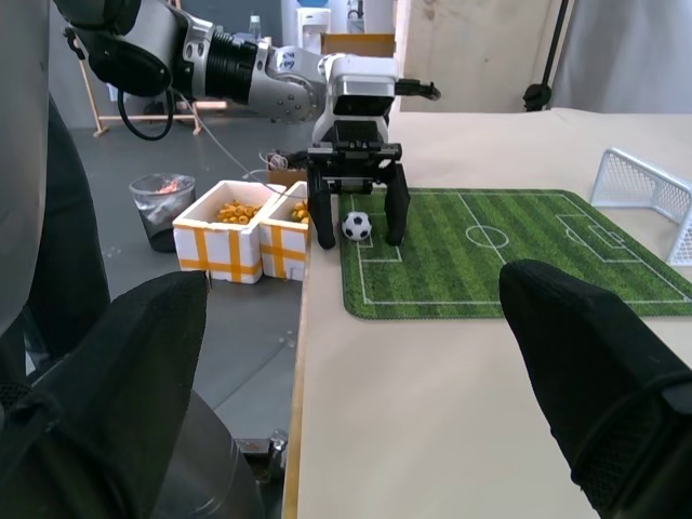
1. narrower than 0.4 inches, the ball seen at (357,227)? Reply YES or NO.
NO.
2. Checking: how far is the ball seen at (357,227) from my camera right now? Reply in plain English.
About 12.9 inches from the camera.
